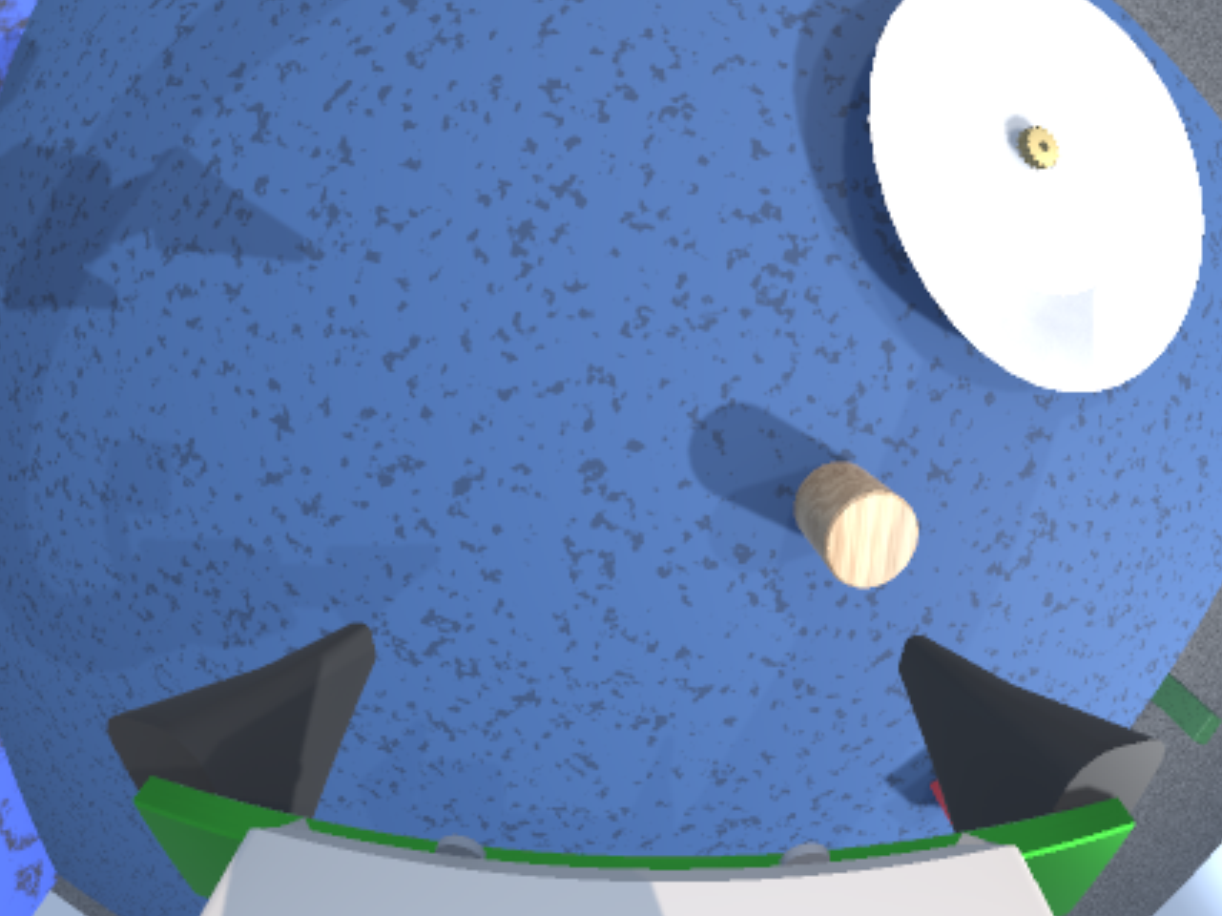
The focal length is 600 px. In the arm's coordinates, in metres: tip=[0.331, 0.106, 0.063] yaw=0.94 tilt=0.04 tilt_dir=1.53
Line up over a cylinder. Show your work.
Cylinder: at (857, 525)
Spot straight below the gripper: (629, 454)
Gap right in the image ≈ 0.088 m
Gap up in the image ≈ -0.014 m
Image right, in the arm's axes = (cos(yaw), sin(yaw)) = (cos(0.94), sin(0.94)) = (0.590, 0.808)
Image up, in the arm's axes = (-sin(yaw), cos(yaw)) = (-0.808, 0.590)
Move = gap right × image right + gap up × image up = 0.088 × (0.590, 0.808) + (-0.014) × (-0.808, 0.590) = (0.063, 0.063) m
Target = tip + move = (0.331, 0.106) + (0.063, 0.063) = (0.394, 0.169) m
Distance to move = √(0.063² + 0.063²) = 0.089 m
Already lined up (within 0.02 m)? 0.089 ≥ 0.02, so no
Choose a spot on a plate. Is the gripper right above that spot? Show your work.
Plate: at (1014, 230)
Spot straight below the gripper: (629, 454)
Gap right in the image ≈ 0.177 m
Gap up in the image ≈ 0.119 m
Image right, in the arm's axes = (cos(yaw), sin(yaw)) = (cos(0.94), sin(0.94)) = (0.590, 0.808)
Image up, in the arm's axes = (-sin(yaw), cos(yaw)) = (-0.808, 0.590)
Move = gap right × image right + gap up × image up = 0.177 × (0.590, 0.808) + 0.119 × (-0.808, 0.590) = (0.008, 0.213) m
Target = tip + move = (0.331, 0.106) + (0.008, 0.213) = (0.339, 0.319) m
Distance to move = √(0.008² + 0.213²) = 0.213 m
Lined up (within 0.02 m)? 0.213 ≥ 0.02, so no
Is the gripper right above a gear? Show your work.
Gear: at (1037, 147)
Spot straight below the gripper: (629, 454)
Gap right in the image ≈ 0.184 m
Gap up in the image ≈ 0.163 m
Image right, in the arm's axes = (cos(yaw), sin(yaw)) = (cos(0.94), sin(0.94)) = (0.590, 0.808)
Image up, in the arm's axes = (-sin(yaw), cos(yaw)) = (-0.808, 0.590)
Move = gap right × image right + gap up × image up = 0.184 × (0.590, 0.808) + 0.163 × (-0.808, 0.590) = (-0.023, 0.245) m
Target = tip + move = (0.331, 0.106) + (-0.023, 0.245) = (0.308, 0.351) m
Distance to move = √((-0.023)² + 0.245²) = 0.246 m
Lined up (within 0.02 m)? 0.246 ≥ 0.02, so no
